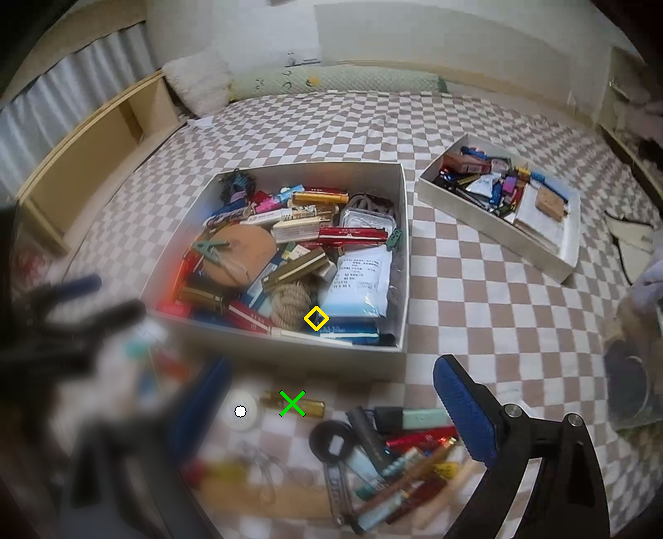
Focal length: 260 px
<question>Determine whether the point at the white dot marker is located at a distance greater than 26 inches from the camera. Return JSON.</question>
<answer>{"estimate": false}</answer>
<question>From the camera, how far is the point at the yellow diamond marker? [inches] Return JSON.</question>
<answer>{"estimate_in": 10.1}</answer>
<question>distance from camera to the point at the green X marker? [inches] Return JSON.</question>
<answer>{"estimate_in": 10.7}</answer>
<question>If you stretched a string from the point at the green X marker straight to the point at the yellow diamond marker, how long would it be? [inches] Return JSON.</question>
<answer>{"estimate_in": 4.3}</answer>
